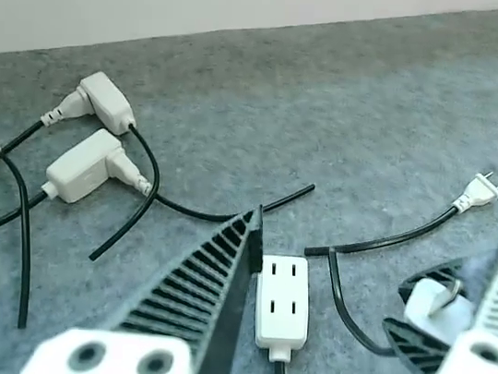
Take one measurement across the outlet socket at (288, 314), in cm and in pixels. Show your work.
Real size ≈ 3.2 cm
Edge pixels: (254, 314), (308, 314)
Apparent size = 308 - 254 = 54 px
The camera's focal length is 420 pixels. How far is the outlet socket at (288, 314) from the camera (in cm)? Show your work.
Distance = focal length · real size / apparent size = 420 · 3.2 / 54 = 24.9 cm
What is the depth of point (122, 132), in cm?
34.0
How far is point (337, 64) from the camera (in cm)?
42.9
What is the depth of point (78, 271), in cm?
27.1
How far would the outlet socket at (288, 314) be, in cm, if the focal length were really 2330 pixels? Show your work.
Distance = focal length · real size / apparent size = 2330 · 3.2 / 54 = 138.1 cm
